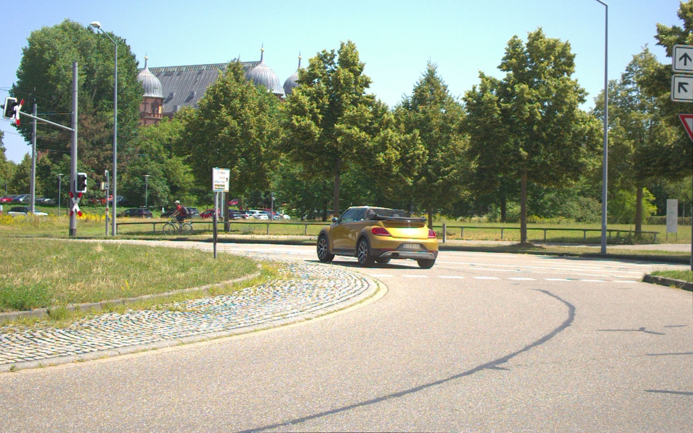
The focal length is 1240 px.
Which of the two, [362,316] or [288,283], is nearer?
[362,316]

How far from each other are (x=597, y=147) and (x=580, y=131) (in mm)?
9125

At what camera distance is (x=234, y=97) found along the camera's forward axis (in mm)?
69230

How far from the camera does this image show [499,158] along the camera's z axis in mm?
51229

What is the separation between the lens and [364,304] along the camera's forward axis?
17140mm

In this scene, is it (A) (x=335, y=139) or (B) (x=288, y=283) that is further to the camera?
(A) (x=335, y=139)

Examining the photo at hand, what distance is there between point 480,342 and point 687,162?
3412 centimetres

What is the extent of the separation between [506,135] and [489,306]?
33817mm

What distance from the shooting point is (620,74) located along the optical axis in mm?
47258

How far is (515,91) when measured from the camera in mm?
50706

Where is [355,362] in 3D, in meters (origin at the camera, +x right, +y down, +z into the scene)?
(0.10, 1.37, 11.34)

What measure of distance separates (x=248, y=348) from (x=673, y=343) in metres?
4.80

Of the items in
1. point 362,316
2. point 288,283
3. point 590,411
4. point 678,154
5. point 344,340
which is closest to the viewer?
point 590,411

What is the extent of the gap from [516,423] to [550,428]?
0.26 metres

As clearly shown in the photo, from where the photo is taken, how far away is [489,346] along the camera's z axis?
13.0 m

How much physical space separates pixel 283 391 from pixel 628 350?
477cm

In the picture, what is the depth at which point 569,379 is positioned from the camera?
10.7m

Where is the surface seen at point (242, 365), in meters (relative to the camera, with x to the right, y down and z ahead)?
(-0.90, 1.34, 10.86)

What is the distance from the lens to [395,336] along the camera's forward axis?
13370mm

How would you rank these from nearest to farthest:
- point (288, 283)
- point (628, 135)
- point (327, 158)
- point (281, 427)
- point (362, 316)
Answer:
point (281, 427) → point (362, 316) → point (288, 283) → point (628, 135) → point (327, 158)

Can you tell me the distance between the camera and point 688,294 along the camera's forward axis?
22.1m

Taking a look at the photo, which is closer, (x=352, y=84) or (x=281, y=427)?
(x=281, y=427)

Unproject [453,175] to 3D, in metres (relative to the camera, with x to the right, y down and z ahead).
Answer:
(5.56, -1.85, 62.77)
